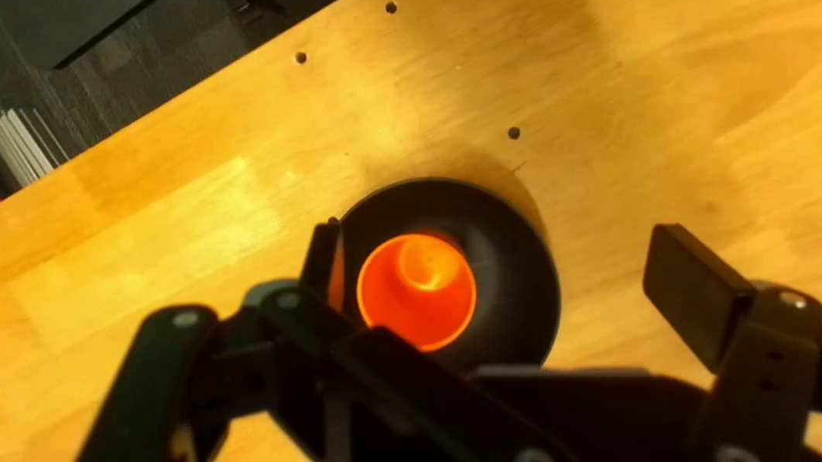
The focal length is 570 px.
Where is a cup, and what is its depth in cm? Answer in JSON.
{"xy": [421, 292], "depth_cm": 45.6}
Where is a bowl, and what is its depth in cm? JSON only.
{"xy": [518, 285], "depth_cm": 43.9}
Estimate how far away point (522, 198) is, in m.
0.444
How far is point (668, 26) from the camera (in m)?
0.405
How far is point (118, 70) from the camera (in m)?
1.308
